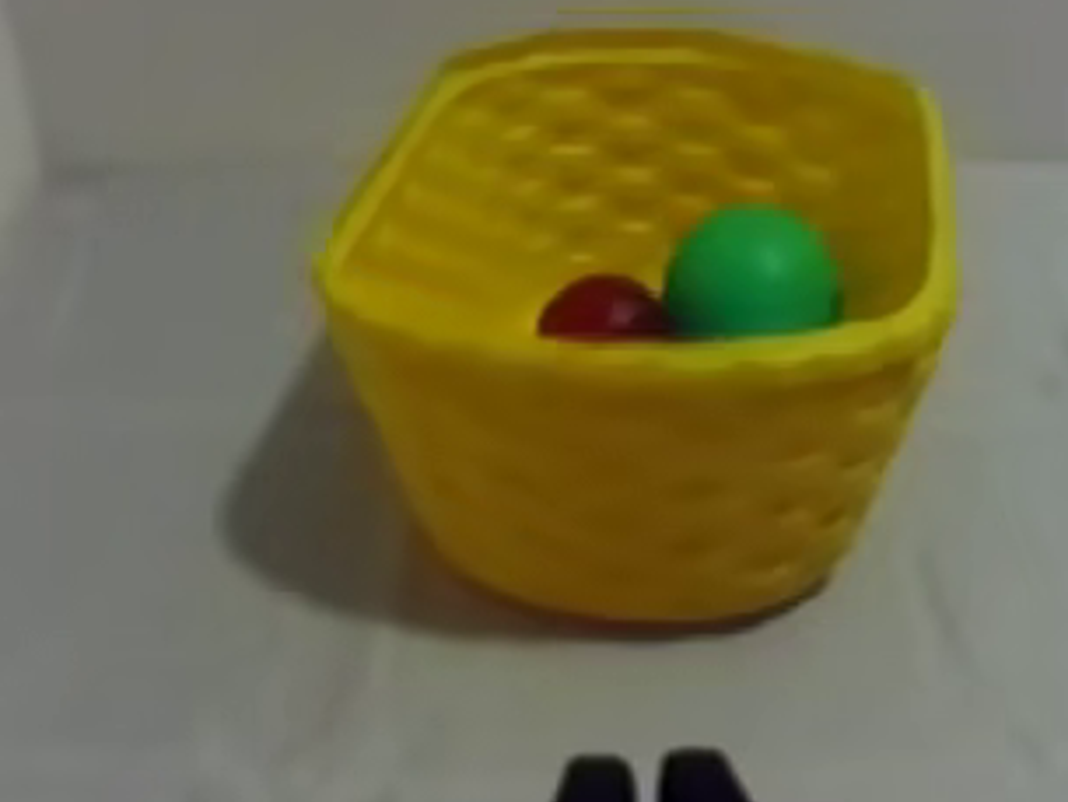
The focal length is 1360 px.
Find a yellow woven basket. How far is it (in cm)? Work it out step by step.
Location: (628, 457)
Opposite edges: (327, 327), (950, 327)
Size in the image = 950 − 327 = 623 px
Real size ≈ 17.9 cm
Depth = focal length × real size ÷ size in the image = 1360 × 17.9 ÷ 623 = 39.1 cm
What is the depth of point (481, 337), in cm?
36.3
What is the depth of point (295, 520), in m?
0.490
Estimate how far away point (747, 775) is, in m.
0.391
